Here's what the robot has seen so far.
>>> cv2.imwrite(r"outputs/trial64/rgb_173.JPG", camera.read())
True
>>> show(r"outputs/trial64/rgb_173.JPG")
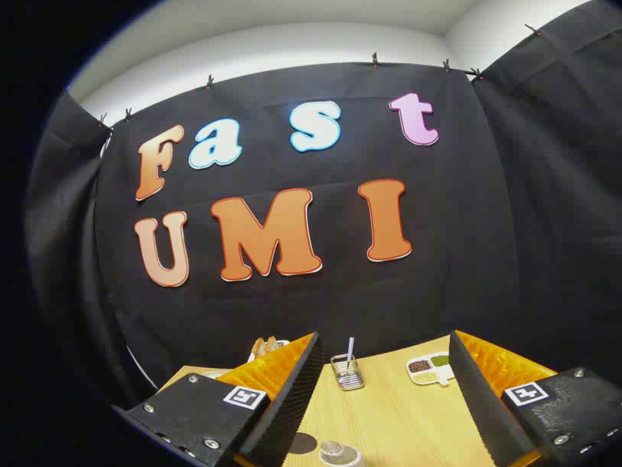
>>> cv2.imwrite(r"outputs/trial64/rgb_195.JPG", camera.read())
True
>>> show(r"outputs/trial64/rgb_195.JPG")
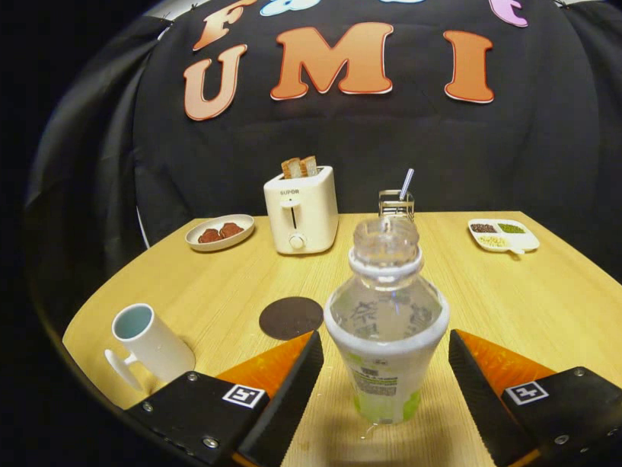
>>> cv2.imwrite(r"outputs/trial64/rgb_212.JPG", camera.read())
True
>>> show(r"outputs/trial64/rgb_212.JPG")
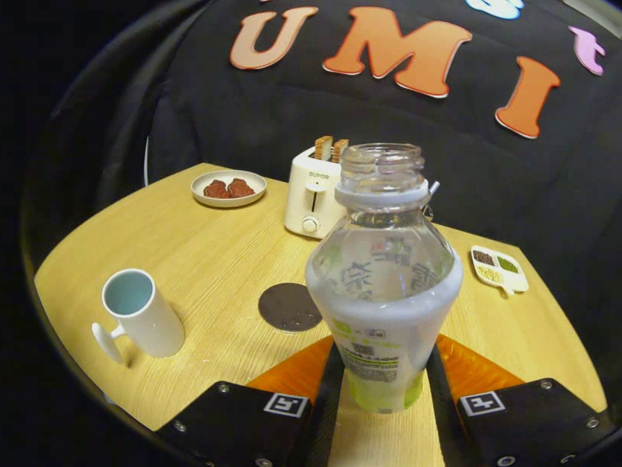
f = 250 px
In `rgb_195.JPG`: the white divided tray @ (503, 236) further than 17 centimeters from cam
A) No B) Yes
B
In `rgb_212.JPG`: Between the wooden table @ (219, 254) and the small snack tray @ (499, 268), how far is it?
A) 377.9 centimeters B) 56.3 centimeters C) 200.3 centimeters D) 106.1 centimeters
B
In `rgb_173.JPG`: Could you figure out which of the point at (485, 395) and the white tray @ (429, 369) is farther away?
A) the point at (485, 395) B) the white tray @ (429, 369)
B
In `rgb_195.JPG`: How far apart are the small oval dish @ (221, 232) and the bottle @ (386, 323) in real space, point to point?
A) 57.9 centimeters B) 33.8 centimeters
A
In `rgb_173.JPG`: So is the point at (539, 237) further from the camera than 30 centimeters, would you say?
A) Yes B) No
A
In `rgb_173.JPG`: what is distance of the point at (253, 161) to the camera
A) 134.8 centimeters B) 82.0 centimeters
B
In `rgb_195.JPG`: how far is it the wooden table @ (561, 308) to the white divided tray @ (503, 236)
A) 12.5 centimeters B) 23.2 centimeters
B
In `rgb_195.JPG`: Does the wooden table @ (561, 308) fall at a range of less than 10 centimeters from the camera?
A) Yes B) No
B
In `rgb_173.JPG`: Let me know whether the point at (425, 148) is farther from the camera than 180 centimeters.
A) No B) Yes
A
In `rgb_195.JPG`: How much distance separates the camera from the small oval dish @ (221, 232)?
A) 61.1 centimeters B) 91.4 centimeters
A
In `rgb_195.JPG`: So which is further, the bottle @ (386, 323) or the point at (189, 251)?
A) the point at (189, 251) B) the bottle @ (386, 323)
A
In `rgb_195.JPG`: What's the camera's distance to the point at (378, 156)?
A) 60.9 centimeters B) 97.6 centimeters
A
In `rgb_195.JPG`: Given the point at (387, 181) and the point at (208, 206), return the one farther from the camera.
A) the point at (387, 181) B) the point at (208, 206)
B
